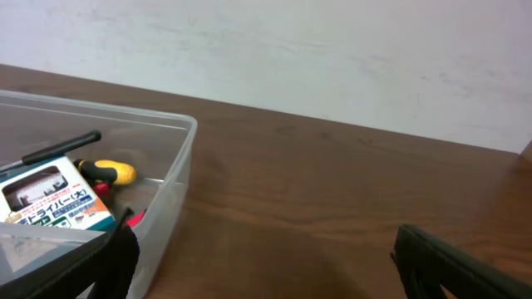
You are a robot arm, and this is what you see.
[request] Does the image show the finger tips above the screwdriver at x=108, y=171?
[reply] no
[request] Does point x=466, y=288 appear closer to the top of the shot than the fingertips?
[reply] no
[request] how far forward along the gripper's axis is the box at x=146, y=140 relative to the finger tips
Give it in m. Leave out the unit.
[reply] 0.237
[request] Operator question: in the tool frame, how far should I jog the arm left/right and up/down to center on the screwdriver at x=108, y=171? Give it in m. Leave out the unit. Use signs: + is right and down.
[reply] -0.176, 0.078
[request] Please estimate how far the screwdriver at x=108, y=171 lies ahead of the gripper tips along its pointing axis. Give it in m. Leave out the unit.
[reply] 0.192
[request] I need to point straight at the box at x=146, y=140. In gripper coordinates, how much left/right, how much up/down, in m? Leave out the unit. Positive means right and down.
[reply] -0.148, 0.060
